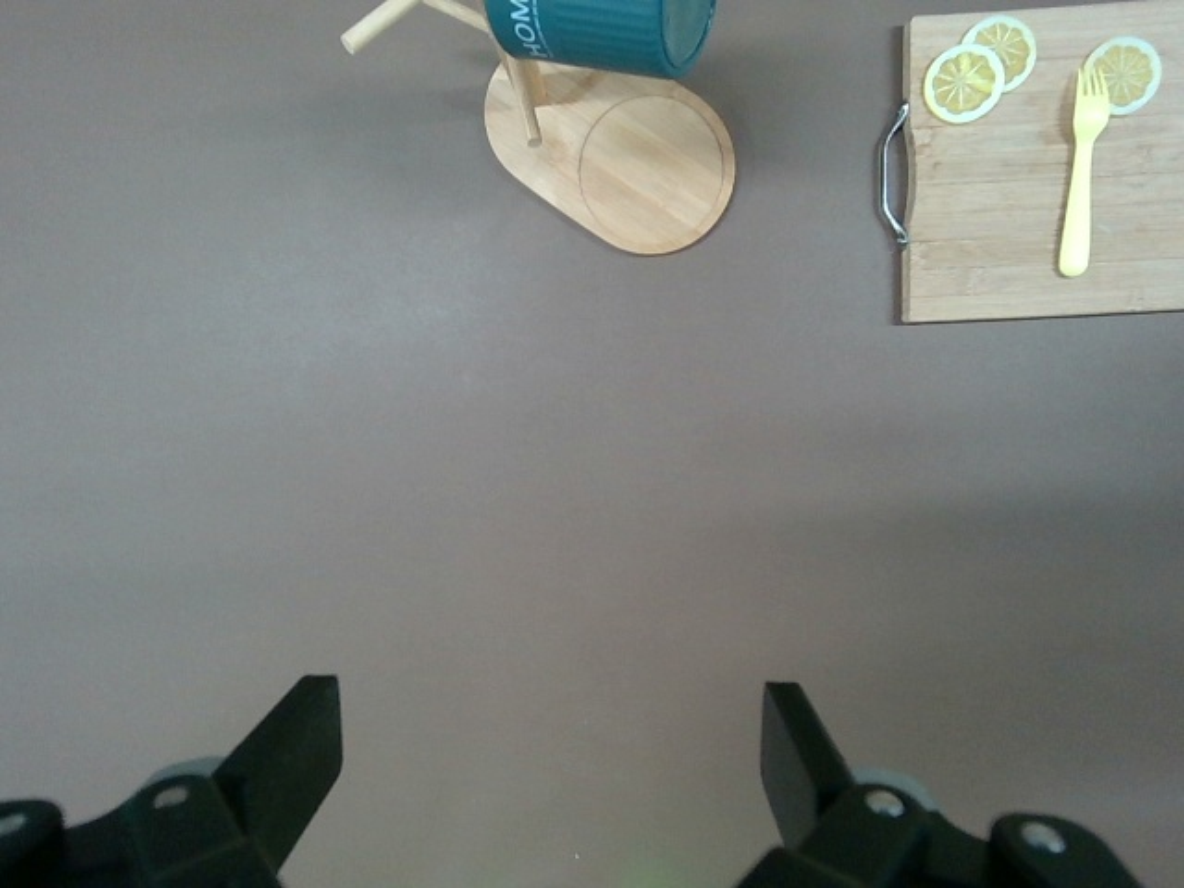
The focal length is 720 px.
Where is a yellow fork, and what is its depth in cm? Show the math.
Pixel: (1092, 106)
Opposite edges: (1075, 275), (1095, 69)
Size in the image = sqrt((1095 - 1075)^2 + (275 - 69)^2) = 207 px
Actual size ≈ 15.7 cm
Depth = focal length * actual size / size in the image = 720 * 15.7 / 207 = 54.6 cm
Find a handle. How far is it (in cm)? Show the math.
Pixel: (1075, 239)
Opposite edges: (1071, 277), (1090, 143)
Size in the image = sqrt((1090 - 1071)^2 + (277 - 143)^2) = 135 px
Actual size ≈ 10.4 cm
Depth = focal length * actual size / size in the image = 720 * 10.4 / 135 = 55.5 cm
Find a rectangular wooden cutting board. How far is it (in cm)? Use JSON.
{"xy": [988, 180], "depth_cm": 57.4}
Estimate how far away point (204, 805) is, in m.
0.106
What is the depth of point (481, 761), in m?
0.674
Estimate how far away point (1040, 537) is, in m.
0.630
